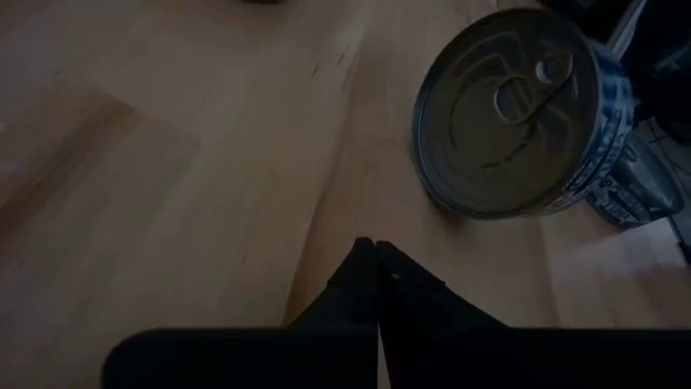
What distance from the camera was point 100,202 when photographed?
9.8 cm

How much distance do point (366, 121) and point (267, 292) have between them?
0.10 metres

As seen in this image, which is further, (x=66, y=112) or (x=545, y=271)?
(x=545, y=271)

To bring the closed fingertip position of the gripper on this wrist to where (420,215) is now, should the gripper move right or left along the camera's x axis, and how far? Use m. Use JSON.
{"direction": "right", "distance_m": 0.023}

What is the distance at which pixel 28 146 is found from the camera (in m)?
0.10

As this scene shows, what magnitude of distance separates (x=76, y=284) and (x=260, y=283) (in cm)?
4.7

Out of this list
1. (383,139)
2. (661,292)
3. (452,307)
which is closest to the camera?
(452,307)

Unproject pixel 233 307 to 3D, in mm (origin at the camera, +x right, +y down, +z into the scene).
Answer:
(-33, 32, 102)

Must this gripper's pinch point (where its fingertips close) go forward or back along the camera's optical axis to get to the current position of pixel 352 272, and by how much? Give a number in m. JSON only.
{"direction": "back", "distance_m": 0.029}

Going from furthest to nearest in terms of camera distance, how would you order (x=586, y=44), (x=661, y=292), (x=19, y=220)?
(x=661, y=292) > (x=586, y=44) > (x=19, y=220)

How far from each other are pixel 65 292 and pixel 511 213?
14.3cm

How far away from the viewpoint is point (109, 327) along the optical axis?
0.09 metres

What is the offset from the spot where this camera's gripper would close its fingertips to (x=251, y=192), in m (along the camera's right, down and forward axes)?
(-0.044, -0.021, 0.013)

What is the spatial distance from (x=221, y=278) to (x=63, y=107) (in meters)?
0.07

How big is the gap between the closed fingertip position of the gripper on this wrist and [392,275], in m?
0.03

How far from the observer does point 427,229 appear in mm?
158

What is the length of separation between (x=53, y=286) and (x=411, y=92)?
0.19m

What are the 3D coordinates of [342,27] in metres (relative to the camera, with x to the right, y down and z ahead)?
(-0.003, -0.101, 0.207)

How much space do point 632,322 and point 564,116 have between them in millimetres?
163

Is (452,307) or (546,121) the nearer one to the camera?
(452,307)

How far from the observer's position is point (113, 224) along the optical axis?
97 mm

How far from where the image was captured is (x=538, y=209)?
0.429 feet

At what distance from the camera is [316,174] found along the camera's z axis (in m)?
0.14

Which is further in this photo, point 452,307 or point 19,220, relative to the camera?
point 19,220

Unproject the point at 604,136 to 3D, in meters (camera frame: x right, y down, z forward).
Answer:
(0.086, -0.021, 0.117)

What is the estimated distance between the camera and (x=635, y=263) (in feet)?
0.82

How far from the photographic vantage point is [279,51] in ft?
0.55
